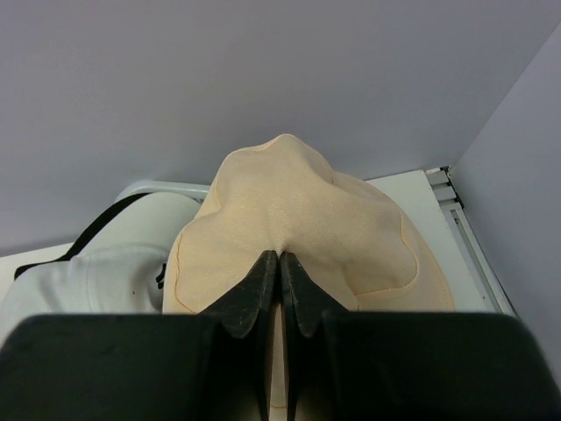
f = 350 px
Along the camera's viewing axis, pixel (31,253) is fifty-two centimetres out.
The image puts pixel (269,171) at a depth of eighteen centimetres.
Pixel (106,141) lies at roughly thirty-six centimetres from the camera.
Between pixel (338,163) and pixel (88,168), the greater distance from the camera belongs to pixel (338,163).
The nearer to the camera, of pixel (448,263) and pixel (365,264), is pixel (365,264).
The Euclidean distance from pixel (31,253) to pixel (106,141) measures twenty-nine centimetres.
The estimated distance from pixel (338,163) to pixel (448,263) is twenty-one centimetres.
